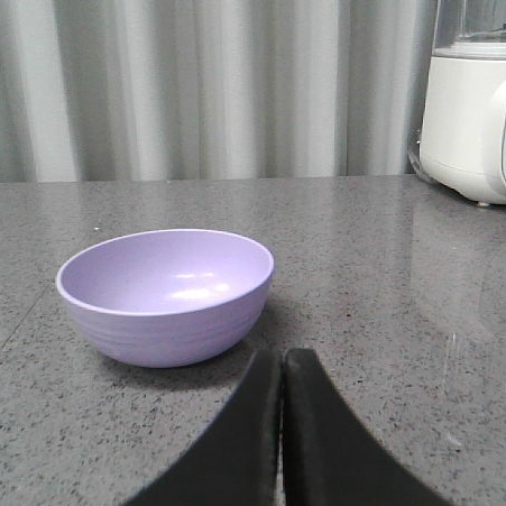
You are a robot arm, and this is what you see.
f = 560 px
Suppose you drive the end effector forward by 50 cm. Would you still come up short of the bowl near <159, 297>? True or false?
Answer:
False
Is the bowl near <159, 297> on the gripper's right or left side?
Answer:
left
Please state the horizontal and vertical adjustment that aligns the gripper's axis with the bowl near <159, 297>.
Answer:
8.7 cm left, then 10.4 cm down
